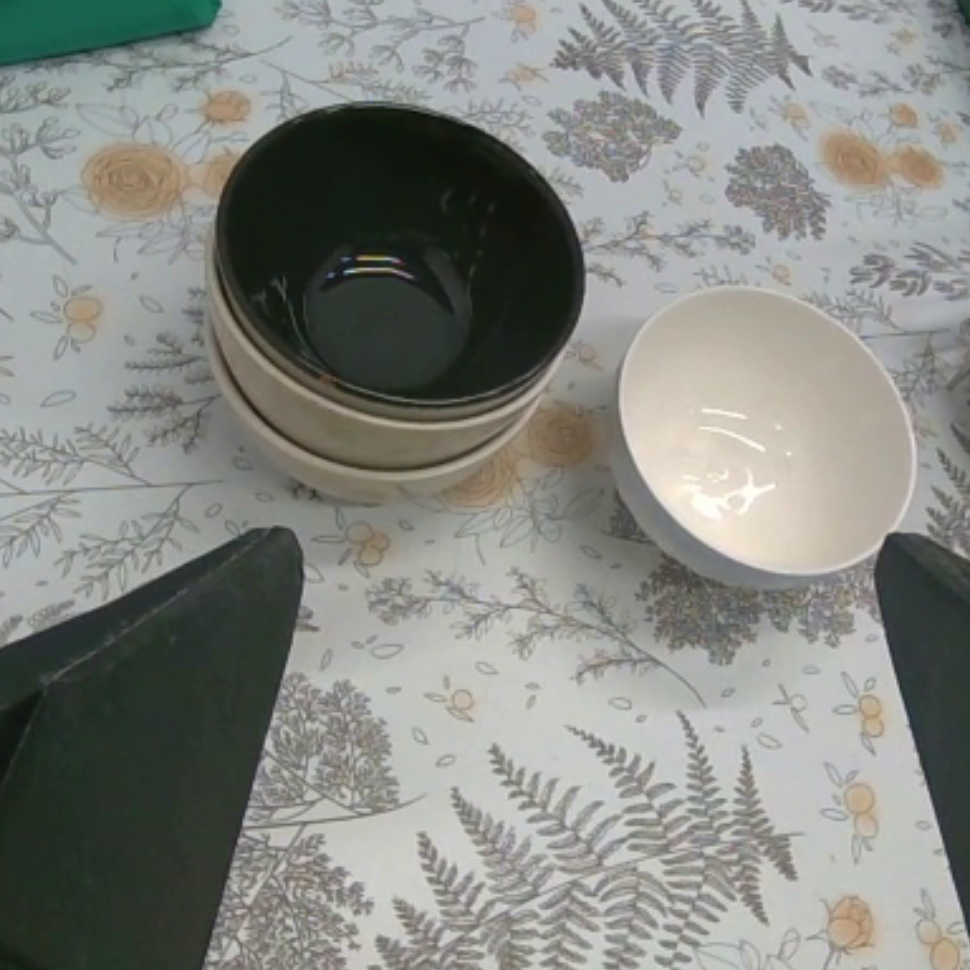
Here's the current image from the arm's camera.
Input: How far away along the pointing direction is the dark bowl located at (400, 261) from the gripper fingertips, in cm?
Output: 18.5 cm
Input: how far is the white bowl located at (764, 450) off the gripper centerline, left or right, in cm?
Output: 6.8 cm to the right
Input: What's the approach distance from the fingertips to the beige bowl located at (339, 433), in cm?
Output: 10.4 cm
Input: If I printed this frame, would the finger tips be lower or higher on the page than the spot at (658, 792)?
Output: Higher
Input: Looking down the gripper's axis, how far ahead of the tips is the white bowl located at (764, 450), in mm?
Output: 170 mm
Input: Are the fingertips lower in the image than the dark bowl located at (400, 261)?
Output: Yes
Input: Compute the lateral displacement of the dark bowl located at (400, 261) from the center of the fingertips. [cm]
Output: 6.8 cm to the left
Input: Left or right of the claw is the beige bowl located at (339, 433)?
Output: Left
